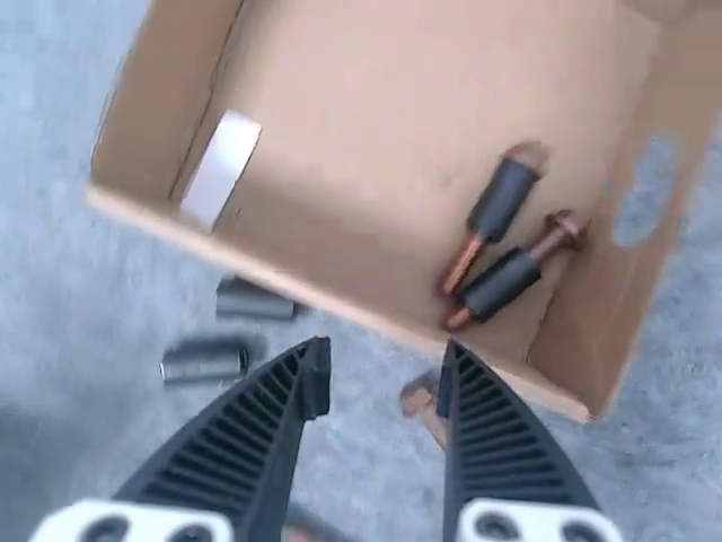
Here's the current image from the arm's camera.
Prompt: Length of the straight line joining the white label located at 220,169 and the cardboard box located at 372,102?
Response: ~7.5 centimetres.

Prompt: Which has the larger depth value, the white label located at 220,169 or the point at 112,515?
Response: The white label located at 220,169.

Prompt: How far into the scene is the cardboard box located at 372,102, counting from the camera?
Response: ~23.2 centimetres.

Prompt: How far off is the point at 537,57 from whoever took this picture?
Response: ~23.6 centimetres.

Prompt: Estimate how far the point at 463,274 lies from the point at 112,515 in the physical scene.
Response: ~17.5 centimetres.

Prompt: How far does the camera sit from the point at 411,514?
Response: ~24.0 centimetres.

